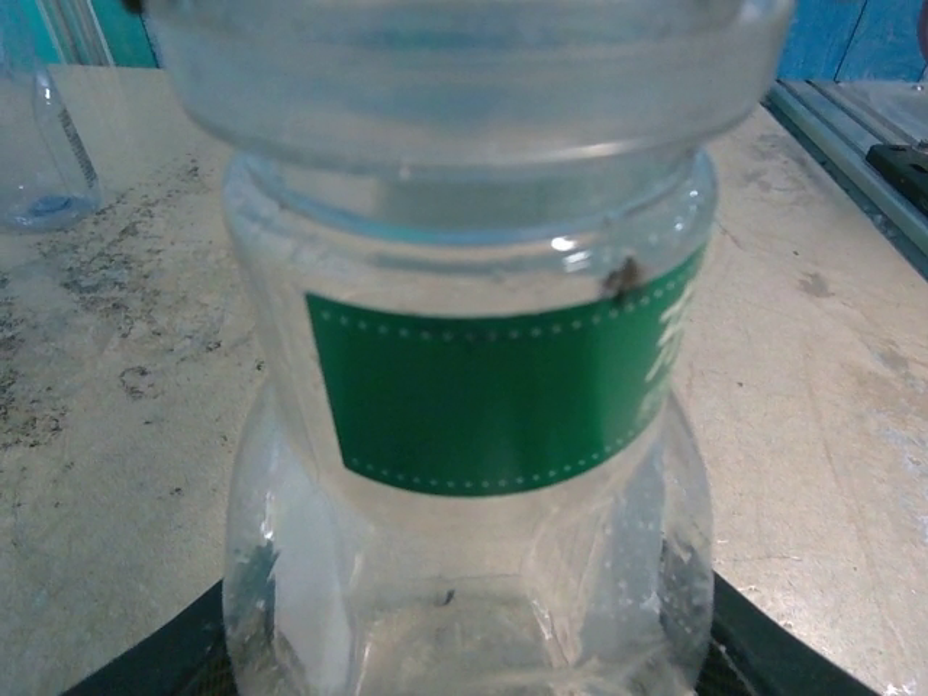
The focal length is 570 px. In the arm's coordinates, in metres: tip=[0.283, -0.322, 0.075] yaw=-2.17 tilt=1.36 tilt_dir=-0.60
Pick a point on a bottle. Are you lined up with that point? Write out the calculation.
Bottle: at (50, 187)
Going straight down, the gripper lands at: (475, 695)
Offset right in the image ~ -0.226 m
Offset up in the image ~ 0.237 m
Image right, in the arm's axes = (cos(yaw), sin(yaw)) = (cos(-2.17), sin(-2.17)) = (-0.564, -0.826)
Image up, in the arm's axes = (-sin(yaw), cos(yaw)) = (0.826, -0.564)
Move = offset right * image right + offset up * image up = -0.226 * (-0.564, -0.826) + 0.237 * (0.826, -0.564) = (0.323, 0.053) m
Goal = tip + move = (0.283, -0.322) + (0.323, 0.053) = (0.606, -0.269) m
Length of the move = sqrt(0.323**2 + 0.053**2) = 0.327 m
Lined up (within 0.02 m)? 0.327 >= 0.02, so no
